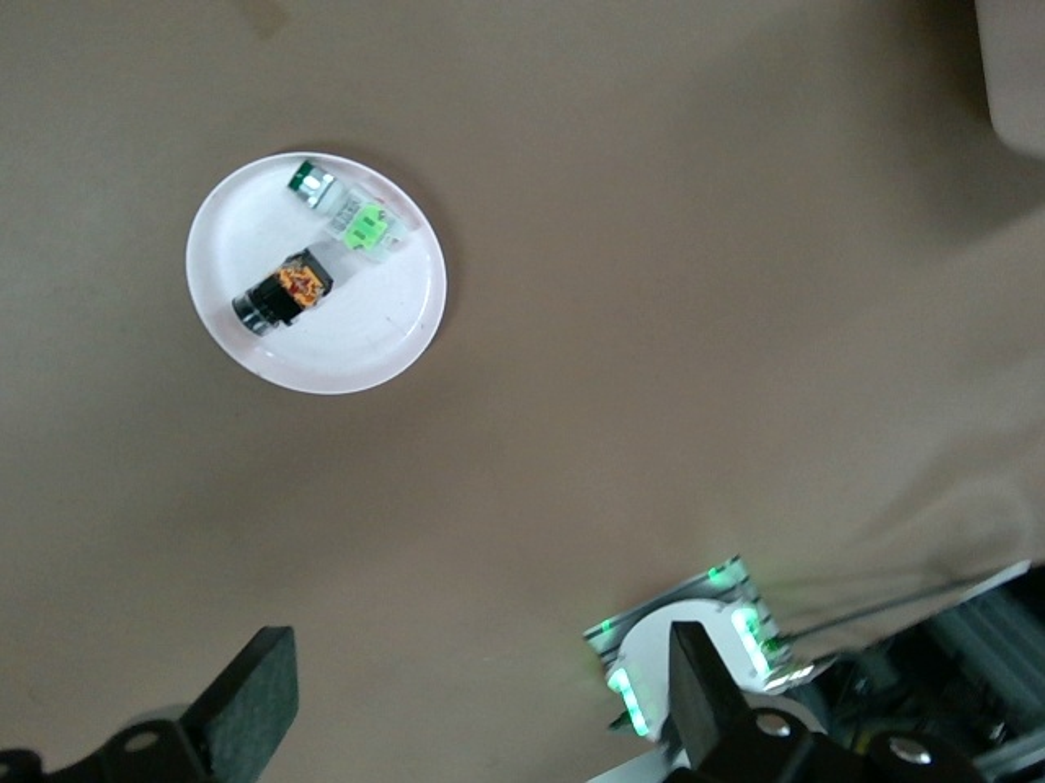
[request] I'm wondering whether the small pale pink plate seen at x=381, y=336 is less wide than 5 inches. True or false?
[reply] False
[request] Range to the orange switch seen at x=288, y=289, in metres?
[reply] Approximately 0.454 metres
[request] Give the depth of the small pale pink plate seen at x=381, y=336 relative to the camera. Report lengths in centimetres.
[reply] Approximately 51.2 centimetres
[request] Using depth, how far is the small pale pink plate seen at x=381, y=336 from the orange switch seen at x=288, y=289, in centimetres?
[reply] Approximately 8.4 centimetres
